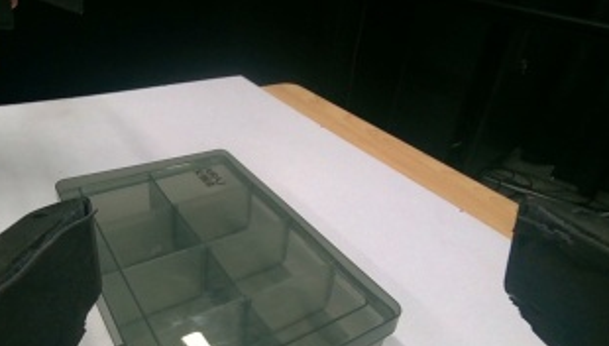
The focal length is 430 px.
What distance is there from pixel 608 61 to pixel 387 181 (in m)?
1.75

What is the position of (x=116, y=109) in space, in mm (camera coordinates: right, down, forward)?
(-229, -78, 503)

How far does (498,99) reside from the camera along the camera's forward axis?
1.54m

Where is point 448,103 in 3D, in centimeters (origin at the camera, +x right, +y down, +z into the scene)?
(50.3, -24.5, 156.6)

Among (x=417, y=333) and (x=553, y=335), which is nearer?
(x=553, y=335)

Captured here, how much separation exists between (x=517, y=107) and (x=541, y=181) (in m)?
0.39

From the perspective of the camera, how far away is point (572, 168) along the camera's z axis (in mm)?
1932

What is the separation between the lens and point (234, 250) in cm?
27.2

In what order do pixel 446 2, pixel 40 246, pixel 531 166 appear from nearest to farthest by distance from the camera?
pixel 40 246 → pixel 446 2 → pixel 531 166

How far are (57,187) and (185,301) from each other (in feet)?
0.38

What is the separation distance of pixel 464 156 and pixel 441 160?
3.33 inches

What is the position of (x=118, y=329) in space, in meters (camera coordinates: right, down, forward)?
(-0.087, 0.073, 0.190)

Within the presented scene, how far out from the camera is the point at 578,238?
0.07m

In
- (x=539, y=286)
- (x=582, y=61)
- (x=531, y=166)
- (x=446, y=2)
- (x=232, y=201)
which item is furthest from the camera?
(x=531, y=166)

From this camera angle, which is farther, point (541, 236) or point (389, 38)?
point (389, 38)

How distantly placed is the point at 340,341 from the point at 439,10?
145.9 centimetres

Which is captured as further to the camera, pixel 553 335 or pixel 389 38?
pixel 389 38

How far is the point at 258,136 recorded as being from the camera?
49.0 cm

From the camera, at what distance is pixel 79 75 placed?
750 mm

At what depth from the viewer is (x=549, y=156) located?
1.99 m

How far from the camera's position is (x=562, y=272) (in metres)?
0.08

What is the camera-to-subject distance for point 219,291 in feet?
0.83

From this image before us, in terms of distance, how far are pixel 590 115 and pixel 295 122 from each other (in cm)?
174.8
